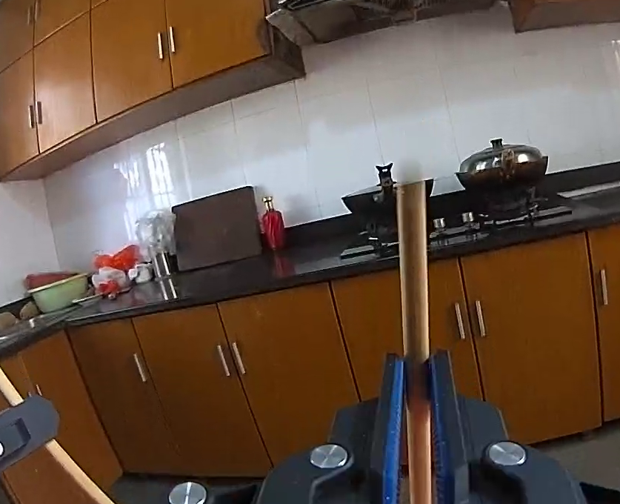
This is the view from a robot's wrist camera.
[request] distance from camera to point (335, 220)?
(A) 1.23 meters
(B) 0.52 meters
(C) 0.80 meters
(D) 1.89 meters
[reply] D
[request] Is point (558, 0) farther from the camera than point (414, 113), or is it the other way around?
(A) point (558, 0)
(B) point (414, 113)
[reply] B
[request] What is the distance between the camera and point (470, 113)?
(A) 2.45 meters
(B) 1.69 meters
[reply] B
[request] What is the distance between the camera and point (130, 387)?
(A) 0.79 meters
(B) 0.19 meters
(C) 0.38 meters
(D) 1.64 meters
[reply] D
